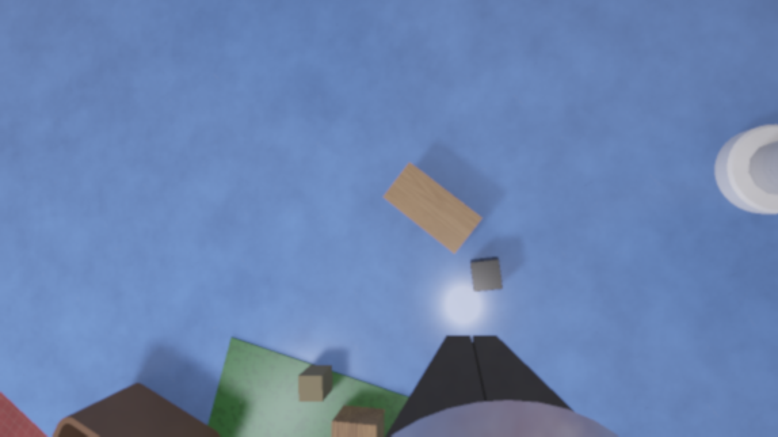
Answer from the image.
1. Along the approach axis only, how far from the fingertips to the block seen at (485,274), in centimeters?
24.6cm
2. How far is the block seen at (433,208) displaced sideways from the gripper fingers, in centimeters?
left 1.2cm
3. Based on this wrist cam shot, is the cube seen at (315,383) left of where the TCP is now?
yes
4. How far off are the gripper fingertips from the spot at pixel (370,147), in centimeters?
35.0cm
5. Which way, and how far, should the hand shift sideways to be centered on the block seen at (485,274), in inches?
right 1.7in
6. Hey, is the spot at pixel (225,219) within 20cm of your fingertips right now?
no
